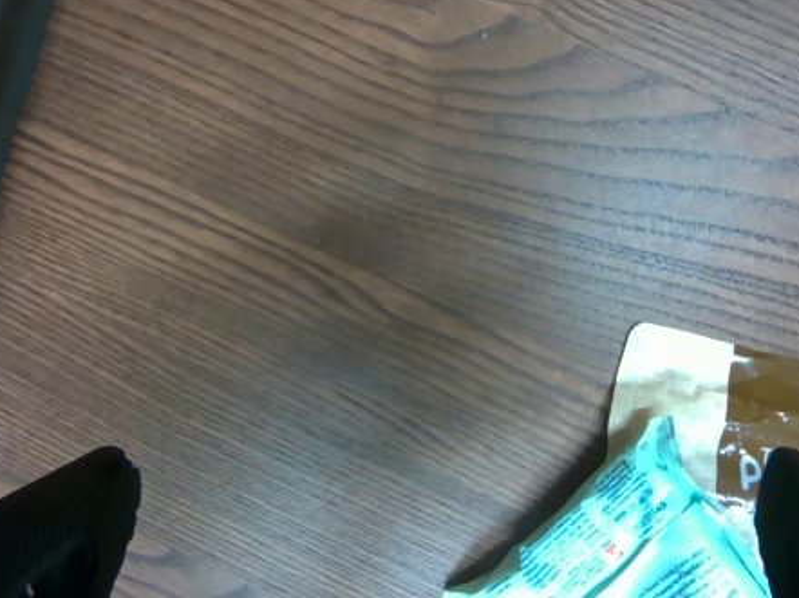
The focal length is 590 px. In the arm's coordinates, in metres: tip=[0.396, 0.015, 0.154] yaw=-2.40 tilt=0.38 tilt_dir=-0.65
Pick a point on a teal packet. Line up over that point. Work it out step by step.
Teal packet: at (639, 541)
Spot straight below the gripper: (460, 321)
Gap right in the image ≈ 0.071 m
Gap up in the image ≈ -0.077 m
Image right, in the arm's axes = (cos(yaw), sin(yaw)) = (cos(-2.40), sin(-2.40)) = (-0.737, -0.675)
Image up, in the arm's axes = (-sin(yaw), cos(yaw)) = (0.675, -0.737)
Move = gap right × image right + gap up × image up = 0.071 × (-0.737, -0.675) + (-0.077) × (0.675, -0.737) = (-0.104, 0.009) m
Goal = tip + move = (0.396, 0.015) + (-0.104, 0.009) = (0.292, 0.024) m
Length of the move = √((-0.104)² + 0.009²) = 0.104 m
Already lined up (within 0.02 m)? 0.104 ≥ 0.02, so no
